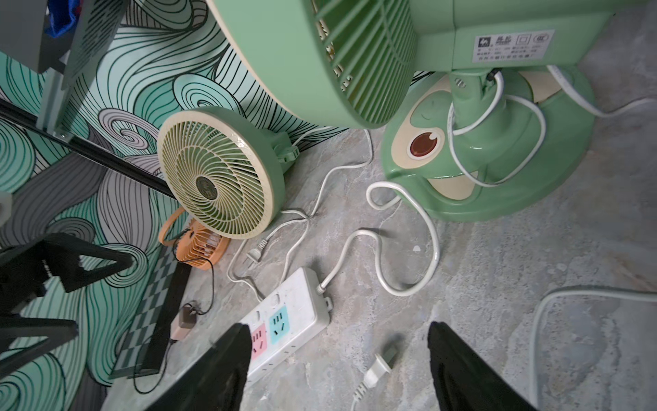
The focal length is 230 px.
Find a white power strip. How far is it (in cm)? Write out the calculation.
Position in the image: (288, 319)
Endpoints: (260, 303), (297, 349)
Apparent size = √((297 - 260)² + (349 - 303)²) = 59 px
True size ≈ 8.5 cm
Distance = focal length × true size / apparent size = 230 × 8.5 / 59 = 33.1 cm
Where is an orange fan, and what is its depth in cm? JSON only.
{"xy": [202, 243], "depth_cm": 52.8}
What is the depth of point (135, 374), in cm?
46.7
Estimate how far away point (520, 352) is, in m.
0.185
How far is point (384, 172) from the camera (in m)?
0.314
